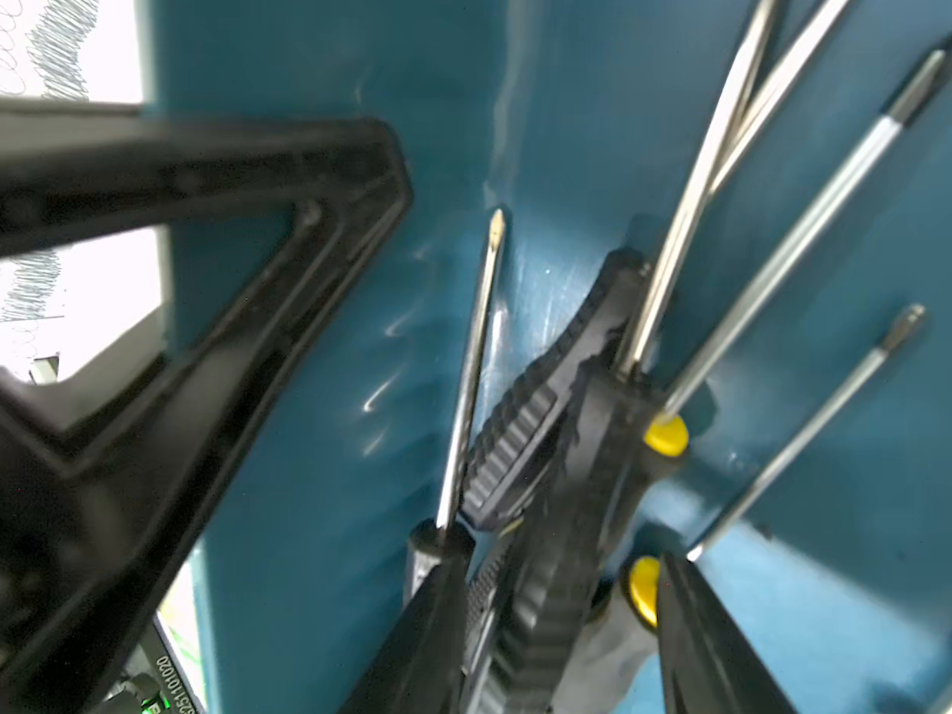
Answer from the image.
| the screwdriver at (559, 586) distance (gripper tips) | 0.1 cm. |
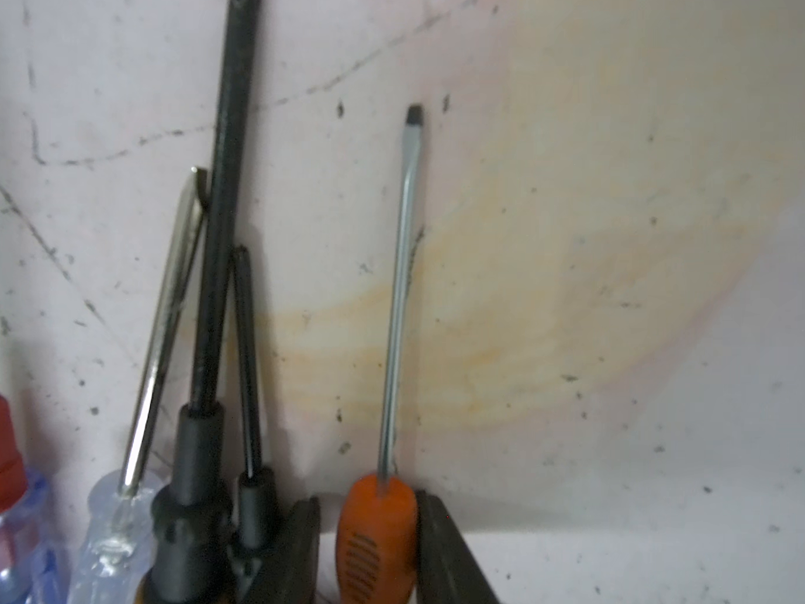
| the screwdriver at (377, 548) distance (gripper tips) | 1.5 cm. |
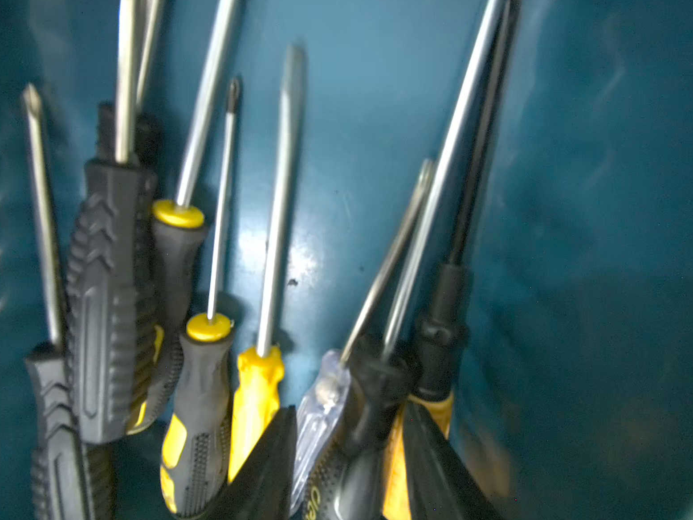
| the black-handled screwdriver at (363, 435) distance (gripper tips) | 0.9 cm. |
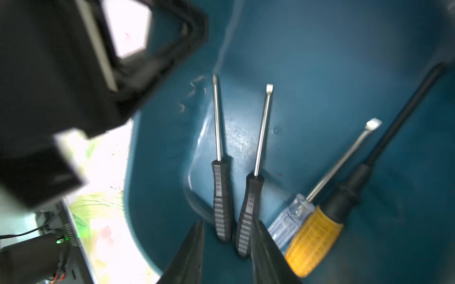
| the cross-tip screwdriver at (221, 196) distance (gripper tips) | 4.6 cm. |
